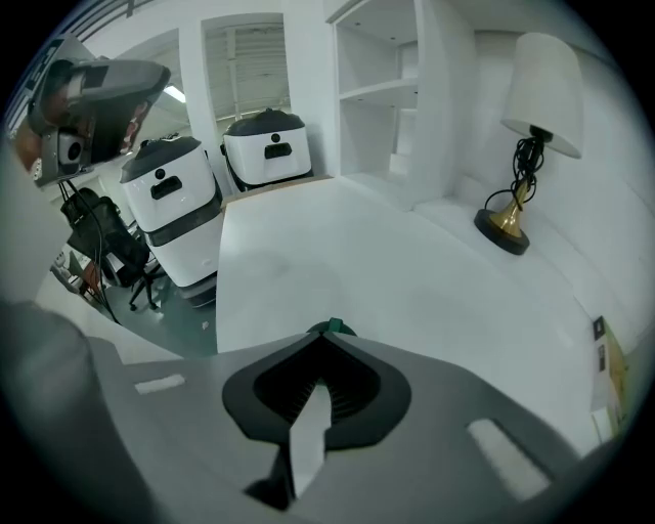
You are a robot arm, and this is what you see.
How far does the camera sit from the surface at (293, 330)? I need it in inches.
=> Approximately 5.4 inches.
The surface at (410, 276) and the surface at (262, 340): which is further from the camera?
=> The surface at (410, 276).
depth of the surface at (291, 124)
I need it in inches.
=> Approximately 29.2 inches.
Need the camera-distance difference: the surface at (191, 166) minus the surface at (390, 272). I need it in inches.
=> Approximately 15.8 inches.
i need the depth for the surface at (452, 273)
I need it in inches.
=> Approximately 6.8 inches.
how far the surface at (293, 330) from the surface at (262, 340)
I need it in inches.
=> Approximately 1.2 inches.
